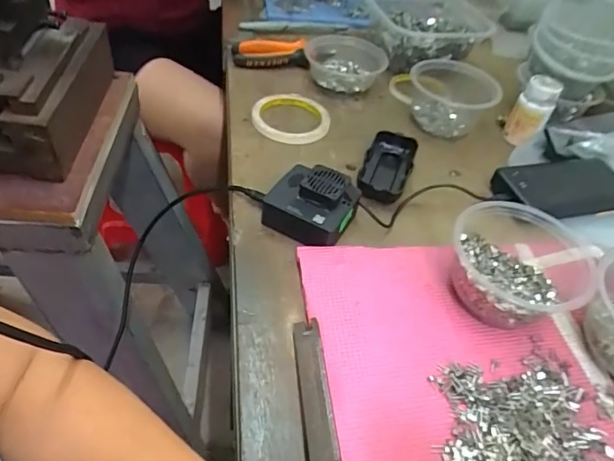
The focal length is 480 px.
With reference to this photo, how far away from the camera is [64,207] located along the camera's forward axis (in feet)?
1.676

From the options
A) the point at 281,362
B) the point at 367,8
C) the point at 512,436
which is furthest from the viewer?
the point at 367,8

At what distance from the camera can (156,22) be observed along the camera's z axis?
858 millimetres

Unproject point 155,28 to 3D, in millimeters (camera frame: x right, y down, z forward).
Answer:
(-277, -369, 875)

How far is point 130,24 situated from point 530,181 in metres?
0.761

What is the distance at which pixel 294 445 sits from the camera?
328 mm

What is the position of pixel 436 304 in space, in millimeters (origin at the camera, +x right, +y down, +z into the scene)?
(114, 65, 420)

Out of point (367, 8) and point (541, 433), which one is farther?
point (367, 8)

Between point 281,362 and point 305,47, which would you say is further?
point 305,47

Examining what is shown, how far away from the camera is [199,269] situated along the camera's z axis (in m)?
1.011

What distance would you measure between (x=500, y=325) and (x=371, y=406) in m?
0.138

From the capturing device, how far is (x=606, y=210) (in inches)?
21.48

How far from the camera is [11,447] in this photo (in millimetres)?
272

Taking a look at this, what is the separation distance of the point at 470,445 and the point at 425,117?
0.425 meters

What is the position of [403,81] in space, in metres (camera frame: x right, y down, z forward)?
(0.141, -0.217, 0.695)

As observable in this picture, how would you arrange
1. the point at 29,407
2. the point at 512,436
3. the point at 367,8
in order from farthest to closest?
the point at 367,8 → the point at 512,436 → the point at 29,407

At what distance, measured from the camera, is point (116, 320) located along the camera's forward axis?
637mm

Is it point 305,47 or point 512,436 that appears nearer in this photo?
point 512,436

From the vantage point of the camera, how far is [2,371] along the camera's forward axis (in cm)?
26.8

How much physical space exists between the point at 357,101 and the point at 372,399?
41.5 cm

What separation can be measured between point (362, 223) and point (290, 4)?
47.1 cm

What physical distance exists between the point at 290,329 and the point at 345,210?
0.129m

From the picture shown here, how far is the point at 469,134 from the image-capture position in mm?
611
